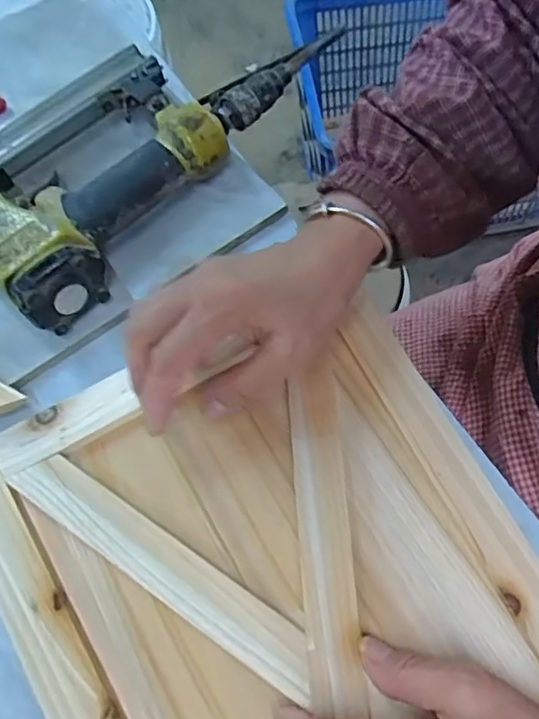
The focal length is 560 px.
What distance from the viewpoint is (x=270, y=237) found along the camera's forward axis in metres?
0.406

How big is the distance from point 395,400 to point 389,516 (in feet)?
0.216

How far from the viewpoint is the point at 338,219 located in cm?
29.9

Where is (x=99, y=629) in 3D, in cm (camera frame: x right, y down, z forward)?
(-8.0, 13.7, 28.9)

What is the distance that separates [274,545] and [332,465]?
53 millimetres

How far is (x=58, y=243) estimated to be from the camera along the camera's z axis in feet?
1.142

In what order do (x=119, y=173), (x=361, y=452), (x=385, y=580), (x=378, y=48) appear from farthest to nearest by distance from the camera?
(x=378, y=48), (x=119, y=173), (x=361, y=452), (x=385, y=580)

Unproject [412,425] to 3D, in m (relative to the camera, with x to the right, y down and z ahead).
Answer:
(0.084, 0.039, 0.306)

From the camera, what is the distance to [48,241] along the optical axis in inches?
13.64

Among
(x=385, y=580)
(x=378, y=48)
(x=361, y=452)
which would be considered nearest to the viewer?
(x=385, y=580)

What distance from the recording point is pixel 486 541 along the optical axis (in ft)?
0.894

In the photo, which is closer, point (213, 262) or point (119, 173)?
point (213, 262)

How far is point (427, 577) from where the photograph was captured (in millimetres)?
276

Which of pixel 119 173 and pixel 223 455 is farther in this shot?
pixel 119 173

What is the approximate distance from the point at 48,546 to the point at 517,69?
34.7 centimetres

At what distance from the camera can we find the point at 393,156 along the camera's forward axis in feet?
0.948

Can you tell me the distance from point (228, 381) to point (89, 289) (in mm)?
123

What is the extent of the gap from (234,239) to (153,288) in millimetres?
63

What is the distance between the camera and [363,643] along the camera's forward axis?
25.8 cm

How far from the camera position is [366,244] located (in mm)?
300

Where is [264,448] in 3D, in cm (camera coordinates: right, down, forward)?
(0.1, 5.3, 31.8)

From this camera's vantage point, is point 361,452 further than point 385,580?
Yes

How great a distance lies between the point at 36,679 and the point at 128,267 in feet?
0.796
